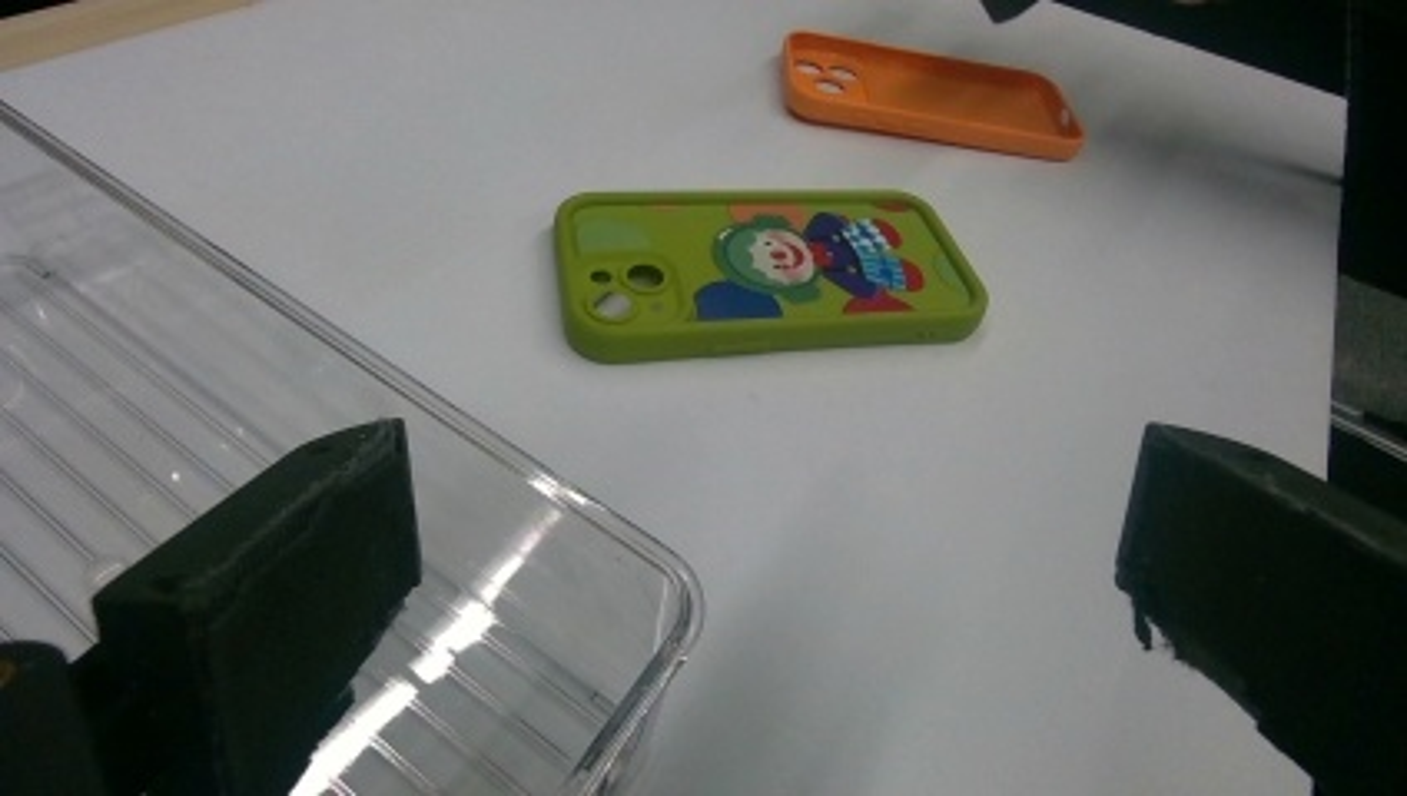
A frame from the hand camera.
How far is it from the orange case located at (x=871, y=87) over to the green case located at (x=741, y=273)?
0.186 m

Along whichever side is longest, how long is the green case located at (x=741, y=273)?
0.151 m

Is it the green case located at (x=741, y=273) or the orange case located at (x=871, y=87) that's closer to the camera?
the green case

